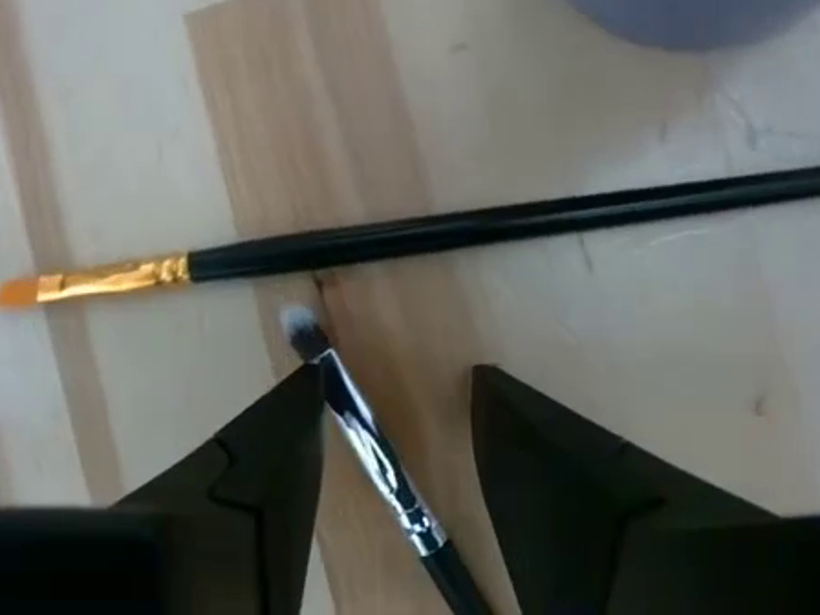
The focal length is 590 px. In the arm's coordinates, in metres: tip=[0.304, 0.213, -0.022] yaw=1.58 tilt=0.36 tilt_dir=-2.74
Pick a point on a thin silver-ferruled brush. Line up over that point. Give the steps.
Thin silver-ferruled brush: at (361, 436)
Where the gripper would land: (399, 388)
Error right in the picture ≈ -0.006 m
Error up in the picture ≈ -0.006 m
Picture right, in the arm's axes = (cos(yaw), sin(yaw)) = (cos(1.58), sin(1.58)) = (-0.009, 1.000)
Picture up, in the arm's axes = (-sin(yaw), cos(yaw)) = (-1.000, -0.009)
Move = error right × picture right + error up × picture up = -0.006 × (-0.009, 1.000) + (-0.006) × (-1.000, -0.009) = (0.006, -0.006) m
Target = tip + move = (0.304, 0.213) + (0.006, -0.006) = (0.310, 0.207) m
Length of the move = √(0.006² + (-0.006)²) = 0.008 m
Lined up to begin with (within 0.02 m)? 0.008 < 0.02, so yes
